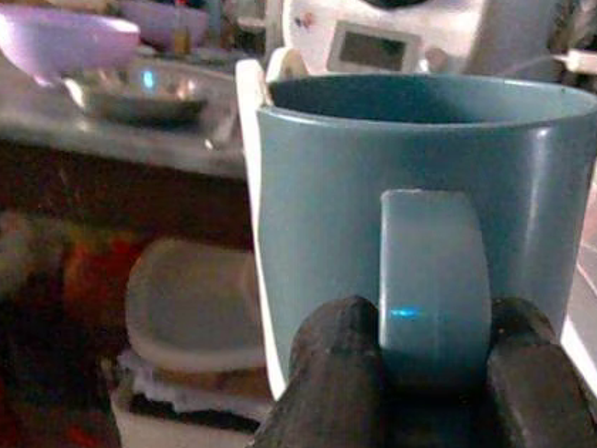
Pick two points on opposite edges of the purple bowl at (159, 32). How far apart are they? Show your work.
Physical span ≈ 6.7 cm
Edges: (157, 47), (165, 5)
Apparent span = √((165 - 157)² + (47 - 5)²) = 43 px
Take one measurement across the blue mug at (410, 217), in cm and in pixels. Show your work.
Physical span ≈ 7.1 cm
Edges: (253, 225), (582, 210)
Apparent span = √((582 - 253)² + (225 - 210)²) = 329 px
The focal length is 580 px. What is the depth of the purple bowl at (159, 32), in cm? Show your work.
Distance from the camera = focal length × physical span / apparent span = 580 × 6.7 / 43 = 90.4 cm
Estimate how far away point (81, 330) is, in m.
1.063
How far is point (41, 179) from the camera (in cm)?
52.3
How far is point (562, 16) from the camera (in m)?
0.916
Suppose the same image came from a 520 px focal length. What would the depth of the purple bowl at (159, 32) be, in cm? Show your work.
Distance from the camera = focal length × physical span / apparent span = 520 × 6.7 / 43 = 81.0 cm
